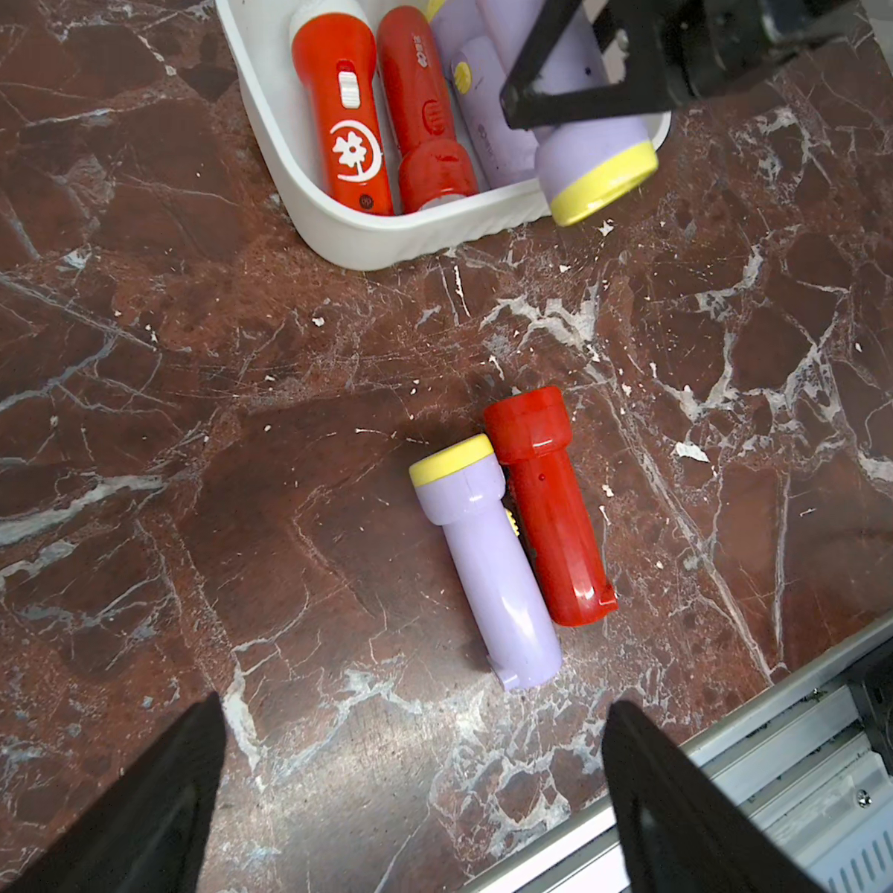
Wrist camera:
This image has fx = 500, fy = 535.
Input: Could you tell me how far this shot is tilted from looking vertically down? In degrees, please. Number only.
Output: 23
